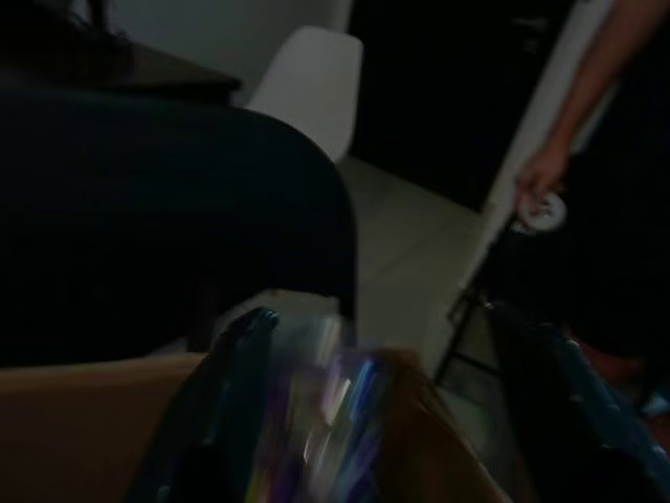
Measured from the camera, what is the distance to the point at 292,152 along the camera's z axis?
16.53 inches

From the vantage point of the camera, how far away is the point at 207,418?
71 millimetres

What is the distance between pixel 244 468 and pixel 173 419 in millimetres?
16

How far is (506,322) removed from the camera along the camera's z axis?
96 millimetres

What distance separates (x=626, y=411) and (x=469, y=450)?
23.5 cm

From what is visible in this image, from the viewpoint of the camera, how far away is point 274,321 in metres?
0.10

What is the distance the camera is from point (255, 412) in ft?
0.28

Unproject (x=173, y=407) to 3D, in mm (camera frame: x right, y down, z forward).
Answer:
(-30, 28, 77)

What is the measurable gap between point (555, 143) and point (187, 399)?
0.73 meters

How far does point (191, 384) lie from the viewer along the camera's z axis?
0.259 ft

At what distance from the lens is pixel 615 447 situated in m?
0.07

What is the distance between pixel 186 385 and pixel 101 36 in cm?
107.8

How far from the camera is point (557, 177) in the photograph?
664 millimetres

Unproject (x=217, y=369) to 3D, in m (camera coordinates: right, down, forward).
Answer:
(-0.023, 0.022, 0.079)

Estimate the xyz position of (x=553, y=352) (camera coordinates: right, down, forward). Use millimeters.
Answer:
(41, 19, 80)

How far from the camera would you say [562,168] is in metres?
0.66
